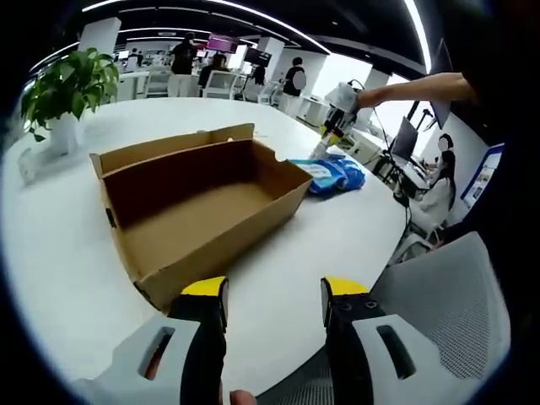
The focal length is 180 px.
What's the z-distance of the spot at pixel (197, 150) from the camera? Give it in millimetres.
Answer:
255 millimetres
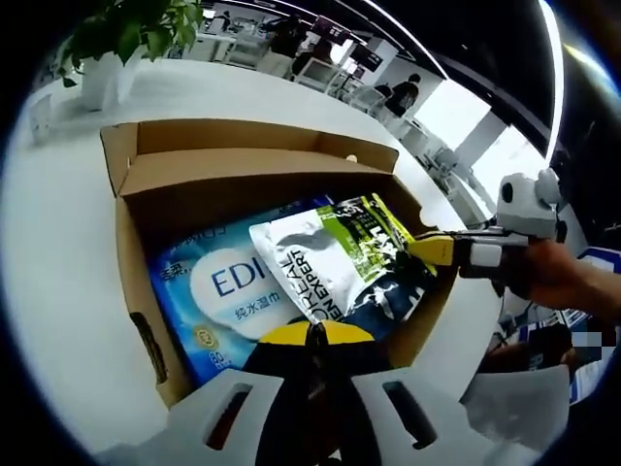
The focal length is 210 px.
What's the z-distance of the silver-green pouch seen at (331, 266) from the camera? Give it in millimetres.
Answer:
141 millimetres
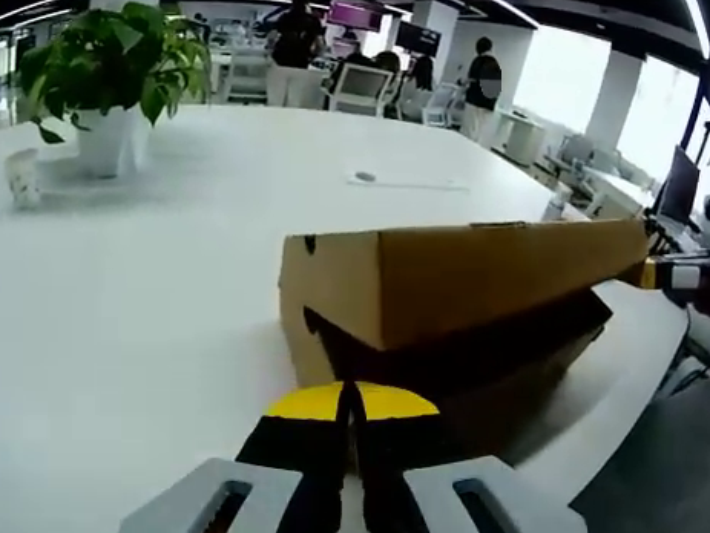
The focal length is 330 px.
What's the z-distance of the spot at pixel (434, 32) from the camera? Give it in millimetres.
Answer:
3198 millimetres
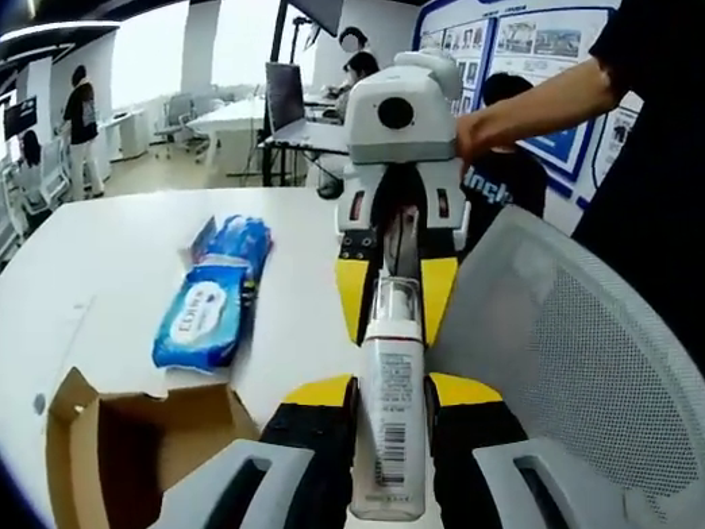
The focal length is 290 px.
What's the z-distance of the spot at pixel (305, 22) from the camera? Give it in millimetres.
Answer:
1301 millimetres
